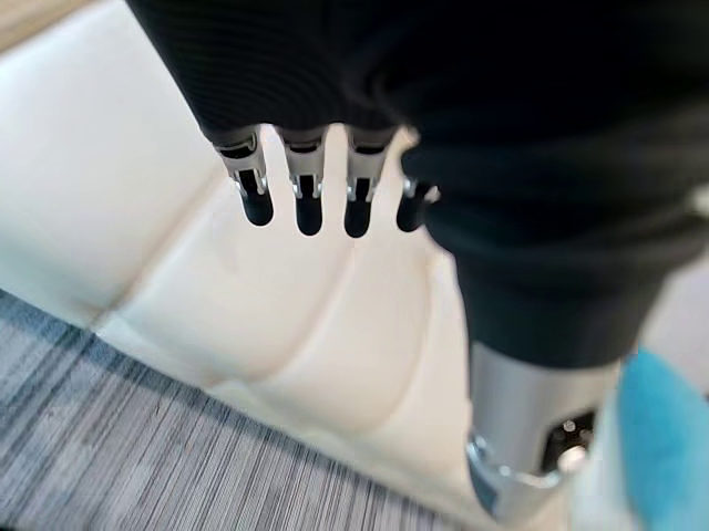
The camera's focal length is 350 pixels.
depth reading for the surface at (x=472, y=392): 8.4 cm
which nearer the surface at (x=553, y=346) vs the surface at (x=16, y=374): the surface at (x=553, y=346)
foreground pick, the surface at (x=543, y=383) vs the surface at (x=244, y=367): the surface at (x=543, y=383)
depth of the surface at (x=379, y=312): 46.1 cm
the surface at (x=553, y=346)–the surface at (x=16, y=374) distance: 67.9 cm
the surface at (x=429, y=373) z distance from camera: 50.9 cm
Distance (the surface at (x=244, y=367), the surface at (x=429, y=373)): 25.9 cm
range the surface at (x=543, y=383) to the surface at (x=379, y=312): 39.5 cm
